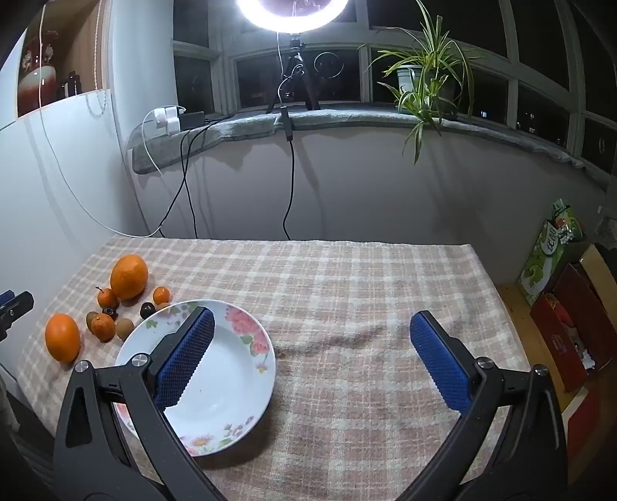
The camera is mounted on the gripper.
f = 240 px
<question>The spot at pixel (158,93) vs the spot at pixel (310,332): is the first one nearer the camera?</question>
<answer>No</answer>
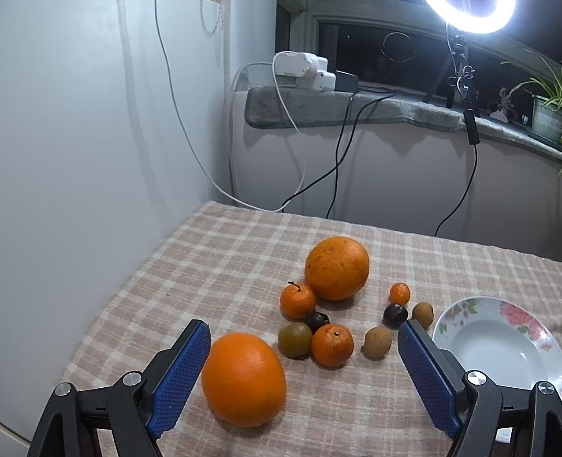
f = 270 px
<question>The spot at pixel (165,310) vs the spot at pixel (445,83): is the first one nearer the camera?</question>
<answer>Yes</answer>
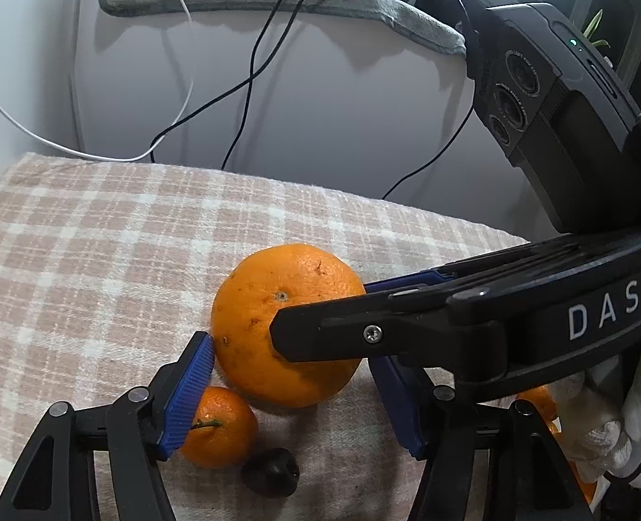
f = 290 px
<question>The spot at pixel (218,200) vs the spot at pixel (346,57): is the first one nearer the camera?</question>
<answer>Yes</answer>
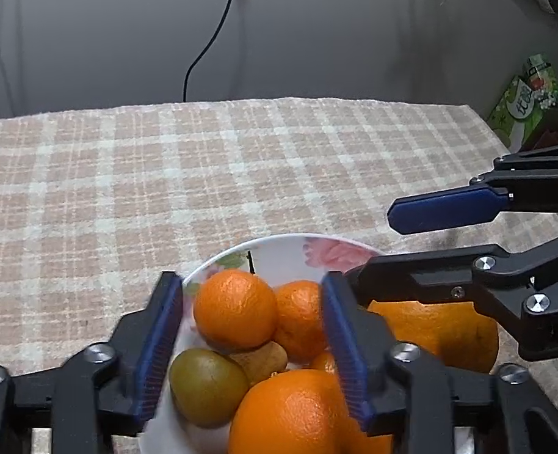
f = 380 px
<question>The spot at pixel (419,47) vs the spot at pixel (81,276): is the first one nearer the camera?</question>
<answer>No</answer>
